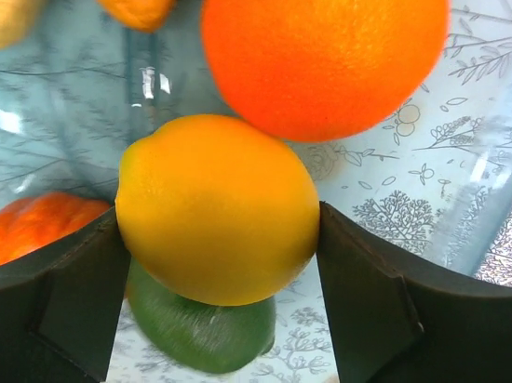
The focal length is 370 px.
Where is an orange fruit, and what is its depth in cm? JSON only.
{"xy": [324, 29], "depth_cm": 9.2}
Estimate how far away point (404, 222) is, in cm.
20.5
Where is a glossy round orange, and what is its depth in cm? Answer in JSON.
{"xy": [30, 222], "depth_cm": 17.0}
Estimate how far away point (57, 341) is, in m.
0.080
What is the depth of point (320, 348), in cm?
26.0
